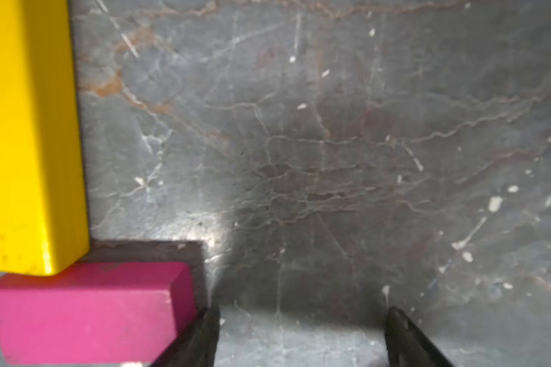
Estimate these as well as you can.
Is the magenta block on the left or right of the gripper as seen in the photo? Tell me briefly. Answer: Left!
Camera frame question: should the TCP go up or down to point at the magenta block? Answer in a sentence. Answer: The gripper should go up.
